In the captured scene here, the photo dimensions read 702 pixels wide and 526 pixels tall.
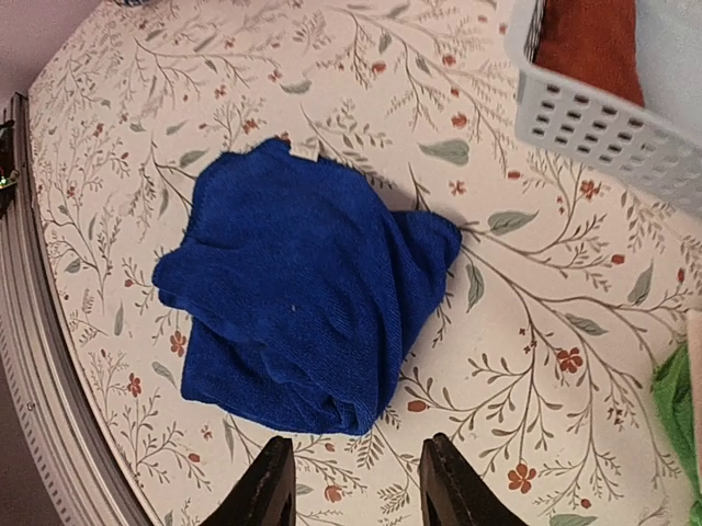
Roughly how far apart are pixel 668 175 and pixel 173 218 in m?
0.344

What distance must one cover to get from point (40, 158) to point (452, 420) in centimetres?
57.0

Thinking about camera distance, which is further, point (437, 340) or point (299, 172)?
point (299, 172)

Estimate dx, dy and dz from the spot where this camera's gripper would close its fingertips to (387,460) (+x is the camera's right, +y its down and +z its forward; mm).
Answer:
(20, 68, 108)

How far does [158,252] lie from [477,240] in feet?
0.786

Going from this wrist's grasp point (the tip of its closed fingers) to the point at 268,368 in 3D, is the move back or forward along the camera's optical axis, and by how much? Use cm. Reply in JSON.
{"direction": "forward", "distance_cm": 10.4}

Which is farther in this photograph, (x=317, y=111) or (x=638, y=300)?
(x=317, y=111)

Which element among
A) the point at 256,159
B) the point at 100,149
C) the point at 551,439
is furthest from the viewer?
the point at 100,149

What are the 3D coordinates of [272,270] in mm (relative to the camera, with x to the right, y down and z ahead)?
(-42, 5, 194)

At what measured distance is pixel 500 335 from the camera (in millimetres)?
200

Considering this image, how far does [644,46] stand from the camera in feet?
0.653

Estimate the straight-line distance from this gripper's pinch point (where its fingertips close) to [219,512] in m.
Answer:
0.044

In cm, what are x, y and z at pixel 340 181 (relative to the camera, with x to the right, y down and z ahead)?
(-0.7, -4.8, 22.4)

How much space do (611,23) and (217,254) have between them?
284 millimetres

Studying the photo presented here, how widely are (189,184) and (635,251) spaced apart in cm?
32.7

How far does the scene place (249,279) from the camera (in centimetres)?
20.1

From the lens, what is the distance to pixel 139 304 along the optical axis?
0.271 metres

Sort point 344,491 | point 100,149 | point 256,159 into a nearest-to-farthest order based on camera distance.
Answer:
point 344,491 < point 256,159 < point 100,149

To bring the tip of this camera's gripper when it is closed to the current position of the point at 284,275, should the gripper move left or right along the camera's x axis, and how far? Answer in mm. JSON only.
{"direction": "left", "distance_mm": 38}

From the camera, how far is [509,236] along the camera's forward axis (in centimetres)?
20.9

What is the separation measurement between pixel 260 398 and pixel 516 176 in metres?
0.207

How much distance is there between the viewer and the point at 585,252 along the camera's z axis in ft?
0.639

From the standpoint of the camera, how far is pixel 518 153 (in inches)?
8.54

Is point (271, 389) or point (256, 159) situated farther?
point (256, 159)

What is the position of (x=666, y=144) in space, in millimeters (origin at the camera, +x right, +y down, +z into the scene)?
(152, -57, 131)

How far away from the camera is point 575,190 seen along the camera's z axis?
20.3cm

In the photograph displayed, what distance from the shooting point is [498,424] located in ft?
0.623
